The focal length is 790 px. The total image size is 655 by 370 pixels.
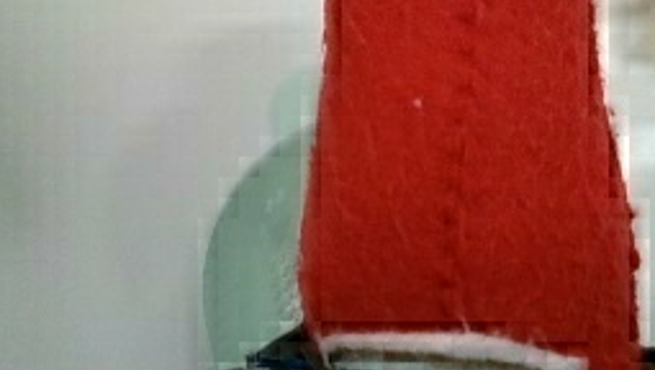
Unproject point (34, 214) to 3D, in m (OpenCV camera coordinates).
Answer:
(-0.161, 0.016, 0.430)

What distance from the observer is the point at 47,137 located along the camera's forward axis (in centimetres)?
43.3

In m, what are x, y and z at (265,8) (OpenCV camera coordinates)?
(-0.035, -0.100, 0.451)

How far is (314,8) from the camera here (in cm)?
45.5

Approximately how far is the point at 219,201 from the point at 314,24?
0.376ft

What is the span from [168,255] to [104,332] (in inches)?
2.13

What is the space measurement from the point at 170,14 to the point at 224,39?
0.109ft

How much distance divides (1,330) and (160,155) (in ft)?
0.418

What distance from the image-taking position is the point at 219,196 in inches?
17.26

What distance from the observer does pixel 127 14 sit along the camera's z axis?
444 mm

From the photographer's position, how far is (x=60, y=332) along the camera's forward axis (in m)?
0.424

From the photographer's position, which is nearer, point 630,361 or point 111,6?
point 630,361

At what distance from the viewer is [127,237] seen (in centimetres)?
43.3

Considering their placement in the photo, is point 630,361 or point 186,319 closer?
point 630,361

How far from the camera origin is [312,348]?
14.0cm

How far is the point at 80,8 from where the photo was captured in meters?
0.441

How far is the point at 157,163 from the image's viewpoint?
0.439 meters

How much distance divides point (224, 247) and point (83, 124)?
0.104m

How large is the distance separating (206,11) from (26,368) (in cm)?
21.9

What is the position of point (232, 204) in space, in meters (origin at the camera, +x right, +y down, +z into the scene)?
(-0.053, 0.011, 0.439)
